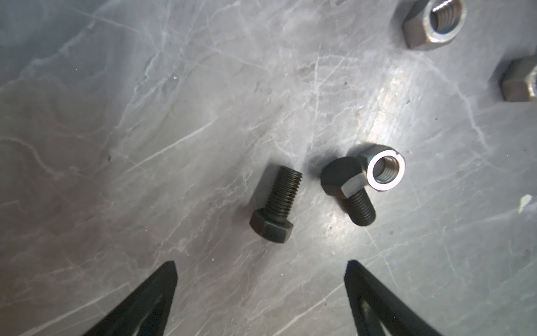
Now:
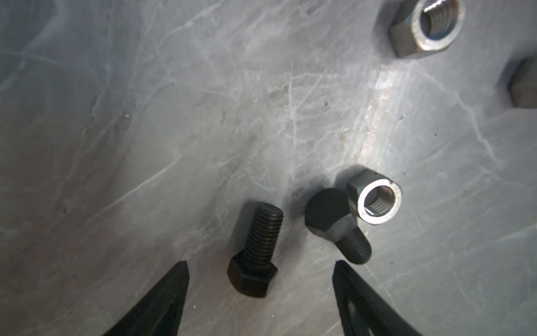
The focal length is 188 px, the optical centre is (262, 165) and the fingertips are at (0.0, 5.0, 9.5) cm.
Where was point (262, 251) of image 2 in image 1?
[283, 204]
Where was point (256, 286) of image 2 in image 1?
[276, 232]
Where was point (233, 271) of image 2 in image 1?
[256, 220]
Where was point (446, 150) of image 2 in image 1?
[444, 134]
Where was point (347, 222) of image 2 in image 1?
[359, 180]
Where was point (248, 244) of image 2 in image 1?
[270, 198]
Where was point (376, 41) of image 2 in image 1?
[392, 33]
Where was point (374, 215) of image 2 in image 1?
[380, 182]
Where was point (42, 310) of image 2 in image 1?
[75, 251]
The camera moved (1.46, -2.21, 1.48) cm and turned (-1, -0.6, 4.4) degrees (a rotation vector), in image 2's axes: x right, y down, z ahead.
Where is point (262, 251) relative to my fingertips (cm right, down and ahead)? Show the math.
Same point in image 1: (283, 204)
Lens distortion: small
Corrected for the turn = (283, 204) rotated by (1, 0.6, -4.4) degrees = (288, 199)
Disparity in y = 199 − 251 = -52 px
Pixels from centre = 199 − 165 = 34 px
Depth = (focal length × move down − pixels from centre × move ahead) ÷ disparity = (188 × (-2.21) − 34 × 1.48) ÷ (-52) = (-415.48 − 50.32) ÷ (-52) = -465.8 ÷ (-52) = 9.0 cm
Right of the camera ≈ 0.0 cm
Down from the camera ≈ 3.8 cm
Offset = (right, down, depth) − fingertips = (0.0, 3.8, 9.0) − (0.0, 5.0, 9.5) = (0.0, -1.2, -0.5) cm
Between the fingers? maybe
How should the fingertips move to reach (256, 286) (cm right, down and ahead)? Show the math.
Same point in image 1: (276, 232)
Lens distortion: small
Corrected for the turn = (276, 232) rotated by (1, 0.6, -4.4) degrees = (283, 227)
Disparity in y = 227 − 286 = -59 px
Pixels from centre = 227 − 165 = 62 px
Depth = (focal length × move down − pixels from centre × move ahead) ÷ disparity = (188 × (-2.21) − 62 × 1.48) ÷ (-59) = (-415.48 − 91.76) ÷ (-59) = -507.24 ÷ (-59) = 8.6 cm
Right of the camera ≈ -0.3 cm
Down from the camera ≈ 5.2 cm
Offset = (right, down, depth) − fingertips = (-0.3, 5.2, 8.6) − (0.0, 5.0, 9.5) = (-0.3, 0.2, -0.9) cm
Between the fingers? yes
